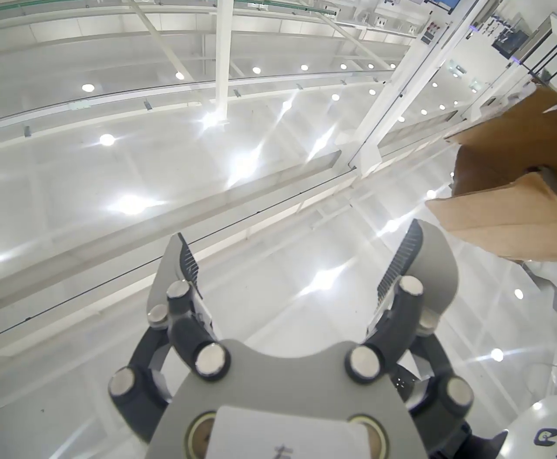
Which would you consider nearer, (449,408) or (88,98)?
(449,408)

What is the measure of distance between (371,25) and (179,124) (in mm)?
5623

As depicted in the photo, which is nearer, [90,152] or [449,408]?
[449,408]

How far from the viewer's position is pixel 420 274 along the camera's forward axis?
83 mm

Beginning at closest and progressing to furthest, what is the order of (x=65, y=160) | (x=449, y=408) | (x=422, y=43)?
(x=449, y=408) → (x=65, y=160) → (x=422, y=43)

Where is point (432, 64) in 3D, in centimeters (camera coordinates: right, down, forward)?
(291.0, -311.1, 396.9)

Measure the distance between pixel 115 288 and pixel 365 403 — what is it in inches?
161.51

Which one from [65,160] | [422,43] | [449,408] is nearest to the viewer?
[449,408]

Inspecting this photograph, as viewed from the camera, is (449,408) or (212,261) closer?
(449,408)

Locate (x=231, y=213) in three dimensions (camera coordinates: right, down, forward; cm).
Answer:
(-113.5, -14.8, 443.7)

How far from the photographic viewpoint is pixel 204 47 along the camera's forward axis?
168.37 inches

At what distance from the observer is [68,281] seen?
119.87 inches

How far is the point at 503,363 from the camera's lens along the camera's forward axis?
318.3 centimetres

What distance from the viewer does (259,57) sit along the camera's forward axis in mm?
4876

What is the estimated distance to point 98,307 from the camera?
2.987 meters

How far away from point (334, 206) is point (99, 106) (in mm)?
5165

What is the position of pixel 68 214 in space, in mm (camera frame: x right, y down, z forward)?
(-3560, -106, 3129)

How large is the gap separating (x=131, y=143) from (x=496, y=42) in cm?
786.3

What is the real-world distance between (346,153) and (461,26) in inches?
120.26

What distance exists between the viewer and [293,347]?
3434mm

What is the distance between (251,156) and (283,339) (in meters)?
3.595

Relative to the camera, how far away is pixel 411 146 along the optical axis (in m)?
5.362

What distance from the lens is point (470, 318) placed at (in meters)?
3.562
